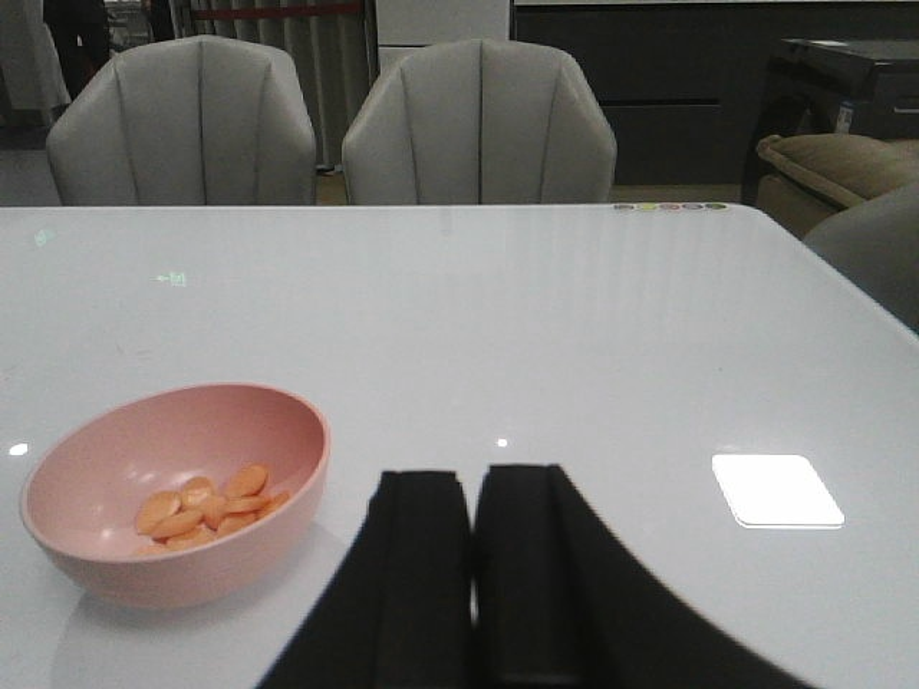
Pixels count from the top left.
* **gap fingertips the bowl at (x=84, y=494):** 278 millimeters
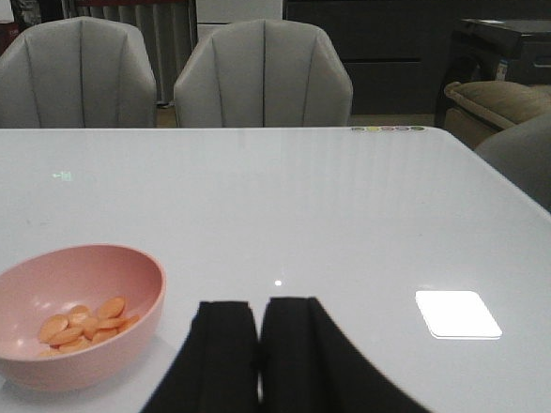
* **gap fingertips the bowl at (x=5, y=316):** 278 millimeters
